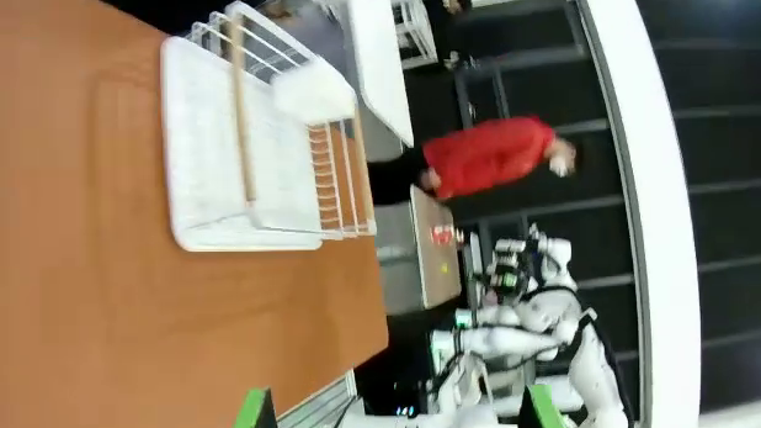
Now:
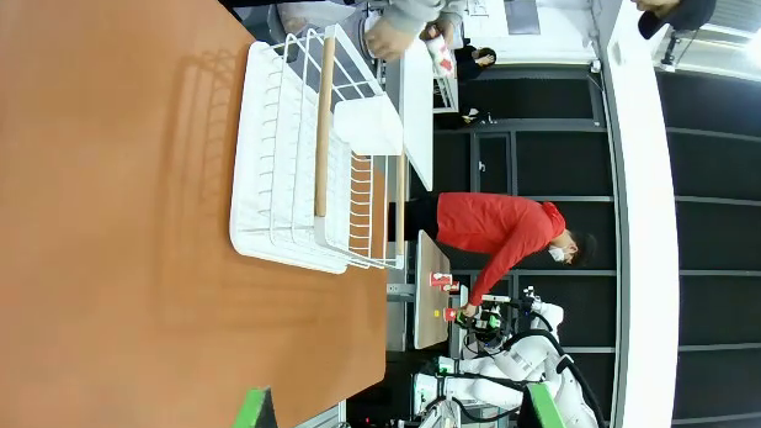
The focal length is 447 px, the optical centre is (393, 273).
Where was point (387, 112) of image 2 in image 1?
[329, 76]
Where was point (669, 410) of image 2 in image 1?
[697, 333]
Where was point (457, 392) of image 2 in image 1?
[475, 346]
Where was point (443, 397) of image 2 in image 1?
[462, 353]
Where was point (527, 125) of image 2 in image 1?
[511, 62]
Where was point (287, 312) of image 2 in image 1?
[257, 300]
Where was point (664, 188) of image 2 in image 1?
[659, 106]
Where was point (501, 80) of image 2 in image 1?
[479, 22]
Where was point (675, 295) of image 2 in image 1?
[686, 214]
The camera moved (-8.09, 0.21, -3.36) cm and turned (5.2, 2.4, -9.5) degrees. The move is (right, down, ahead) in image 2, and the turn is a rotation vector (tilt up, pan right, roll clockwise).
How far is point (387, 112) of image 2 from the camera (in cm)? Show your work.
In image 1: (329, 76)
Lens distortion: too large to triangulate
Estimated depth ≈ 79.5 cm
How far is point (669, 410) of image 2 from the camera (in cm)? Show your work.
In image 1: (697, 333)
Lens distortion: too large to triangulate
Estimated depth ≈ 394.2 cm
